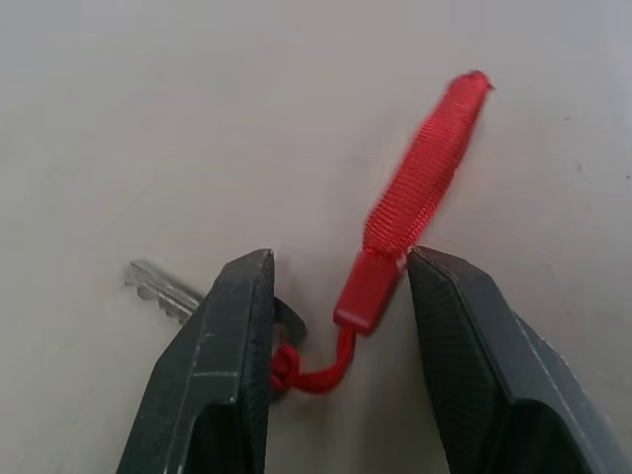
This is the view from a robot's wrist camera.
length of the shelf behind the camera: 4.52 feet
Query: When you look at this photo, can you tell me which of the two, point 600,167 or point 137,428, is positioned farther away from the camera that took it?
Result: Point 600,167.
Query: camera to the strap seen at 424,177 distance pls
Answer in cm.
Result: Approximately 11.5 centimetres.
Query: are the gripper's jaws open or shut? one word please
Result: open
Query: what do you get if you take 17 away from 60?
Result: 60 minus 17 is 43.
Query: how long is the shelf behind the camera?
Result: the shelf is 4.52 feet long.
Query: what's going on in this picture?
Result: a gripper's two dark jaws are hovering over a pale surface where a metal key with a red fabric strap is lying.
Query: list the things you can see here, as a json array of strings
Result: ["key", "red strap", "gripper jaws", "pale surface"]
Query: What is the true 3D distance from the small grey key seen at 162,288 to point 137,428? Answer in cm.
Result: Approximately 5.5 centimetres.
